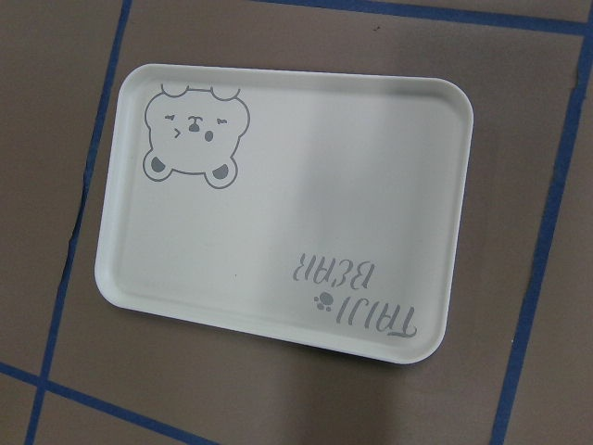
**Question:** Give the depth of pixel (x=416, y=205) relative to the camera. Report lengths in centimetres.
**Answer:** About 34.1 centimetres

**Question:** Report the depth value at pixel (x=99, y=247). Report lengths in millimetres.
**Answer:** About 394 millimetres

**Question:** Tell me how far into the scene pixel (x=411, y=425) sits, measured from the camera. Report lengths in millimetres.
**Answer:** About 336 millimetres

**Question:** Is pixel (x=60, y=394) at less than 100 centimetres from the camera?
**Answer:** Yes

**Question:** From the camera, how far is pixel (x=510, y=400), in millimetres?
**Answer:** About 321 millimetres

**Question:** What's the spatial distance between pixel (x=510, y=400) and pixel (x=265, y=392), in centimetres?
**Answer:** About 19.2 centimetres

